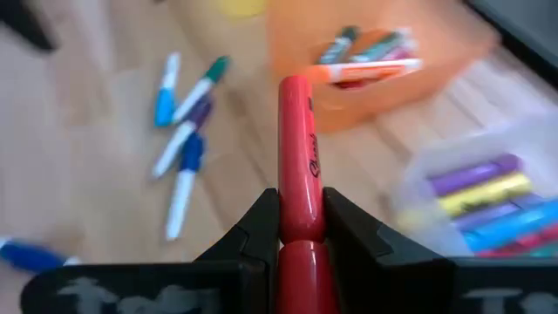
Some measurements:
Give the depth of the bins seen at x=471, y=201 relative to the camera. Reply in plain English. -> The bins seen at x=471, y=201 appear at a camera distance of 224 millimetres.
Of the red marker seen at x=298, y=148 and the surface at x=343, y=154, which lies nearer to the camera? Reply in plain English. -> In this photo, of the red marker seen at x=298, y=148 and the surface at x=343, y=154, the one closer to the camera is the red marker seen at x=298, y=148.
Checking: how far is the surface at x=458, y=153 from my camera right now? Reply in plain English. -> The camera's distance to the surface at x=458, y=153 comes out to 213 millimetres.
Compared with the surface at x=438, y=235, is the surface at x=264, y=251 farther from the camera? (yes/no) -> no
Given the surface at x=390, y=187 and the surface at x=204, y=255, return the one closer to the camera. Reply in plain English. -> Of the surface at x=390, y=187 and the surface at x=204, y=255, nearest the camera position is the surface at x=204, y=255.
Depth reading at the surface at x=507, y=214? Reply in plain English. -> The estimated depth of the surface at x=507, y=214 from the camera is 212 millimetres.
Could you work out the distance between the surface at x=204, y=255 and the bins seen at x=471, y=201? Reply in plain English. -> distance from the surface at x=204, y=255 to the bins seen at x=471, y=201 is roughly 237 millimetres
